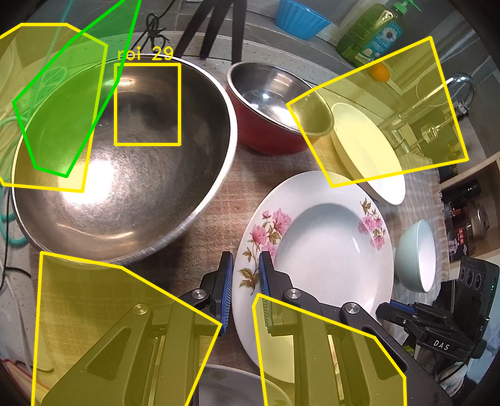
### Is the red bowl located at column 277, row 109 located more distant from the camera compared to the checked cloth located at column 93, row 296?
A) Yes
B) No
A

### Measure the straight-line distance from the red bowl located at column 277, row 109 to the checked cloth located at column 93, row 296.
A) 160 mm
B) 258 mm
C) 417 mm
B

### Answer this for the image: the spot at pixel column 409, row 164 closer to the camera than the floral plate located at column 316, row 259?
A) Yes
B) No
B

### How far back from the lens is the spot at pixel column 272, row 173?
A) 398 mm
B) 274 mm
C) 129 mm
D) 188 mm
D

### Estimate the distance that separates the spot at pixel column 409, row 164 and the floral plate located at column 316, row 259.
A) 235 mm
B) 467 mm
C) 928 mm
B

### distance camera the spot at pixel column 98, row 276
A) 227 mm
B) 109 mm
B

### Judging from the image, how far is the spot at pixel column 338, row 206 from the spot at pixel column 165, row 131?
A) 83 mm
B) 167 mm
B

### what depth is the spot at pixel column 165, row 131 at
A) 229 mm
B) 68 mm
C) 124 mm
C

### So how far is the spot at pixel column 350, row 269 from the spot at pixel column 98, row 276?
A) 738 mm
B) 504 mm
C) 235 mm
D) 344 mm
C

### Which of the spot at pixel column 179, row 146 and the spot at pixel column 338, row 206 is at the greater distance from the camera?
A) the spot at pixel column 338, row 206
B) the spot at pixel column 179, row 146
A

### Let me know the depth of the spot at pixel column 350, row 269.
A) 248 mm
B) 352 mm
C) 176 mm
C

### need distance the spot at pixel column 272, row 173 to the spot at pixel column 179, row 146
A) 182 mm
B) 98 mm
B

